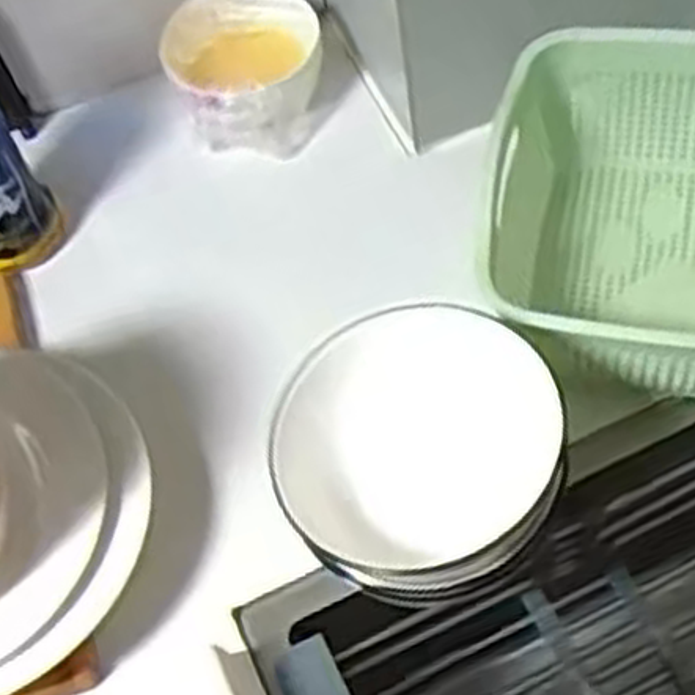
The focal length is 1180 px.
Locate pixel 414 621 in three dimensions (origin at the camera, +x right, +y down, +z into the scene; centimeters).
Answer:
(4.1, 16.9, 72.4)

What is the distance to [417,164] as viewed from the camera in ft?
2.765

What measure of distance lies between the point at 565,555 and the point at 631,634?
0.064 m

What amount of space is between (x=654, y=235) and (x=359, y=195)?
20.6cm

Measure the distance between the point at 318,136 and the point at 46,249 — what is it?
0.693 feet

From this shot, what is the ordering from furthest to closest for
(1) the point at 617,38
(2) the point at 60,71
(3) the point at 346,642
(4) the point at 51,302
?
1. (2) the point at 60,71
2. (4) the point at 51,302
3. (1) the point at 617,38
4. (3) the point at 346,642

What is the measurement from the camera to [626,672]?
718 millimetres

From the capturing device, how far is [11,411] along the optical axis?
734 millimetres

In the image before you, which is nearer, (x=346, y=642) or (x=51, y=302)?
(x=346, y=642)

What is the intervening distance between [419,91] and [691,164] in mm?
268

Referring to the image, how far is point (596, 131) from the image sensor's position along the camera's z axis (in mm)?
802

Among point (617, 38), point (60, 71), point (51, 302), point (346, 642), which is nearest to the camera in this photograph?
point (346, 642)

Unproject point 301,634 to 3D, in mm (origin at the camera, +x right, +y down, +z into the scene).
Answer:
(-26, 165, 679)

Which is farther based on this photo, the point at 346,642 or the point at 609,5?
the point at 609,5

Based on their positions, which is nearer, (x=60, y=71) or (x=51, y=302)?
(x=51, y=302)

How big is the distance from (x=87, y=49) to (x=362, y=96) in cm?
22.3

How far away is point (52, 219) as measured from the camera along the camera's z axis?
83.7 cm

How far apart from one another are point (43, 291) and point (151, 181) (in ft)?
0.407

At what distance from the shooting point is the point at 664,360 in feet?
2.189

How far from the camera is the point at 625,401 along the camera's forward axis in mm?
721

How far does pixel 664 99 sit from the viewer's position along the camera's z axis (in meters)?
0.779

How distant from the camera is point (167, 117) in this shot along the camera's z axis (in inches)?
35.34

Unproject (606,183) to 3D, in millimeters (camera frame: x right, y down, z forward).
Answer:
(178, -113, 803)
